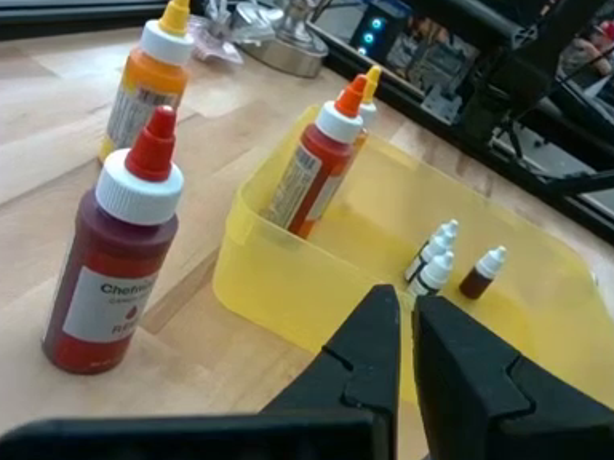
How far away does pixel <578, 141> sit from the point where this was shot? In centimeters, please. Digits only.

105.5

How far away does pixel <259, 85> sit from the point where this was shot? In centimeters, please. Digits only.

59.0

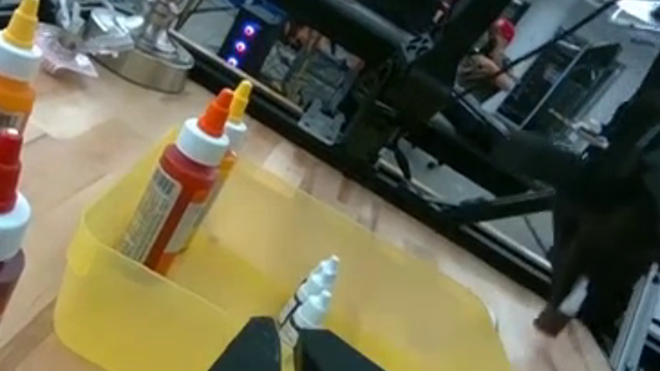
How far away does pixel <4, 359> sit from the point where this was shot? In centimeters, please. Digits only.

24.6

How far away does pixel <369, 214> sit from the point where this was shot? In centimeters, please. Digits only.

72.9

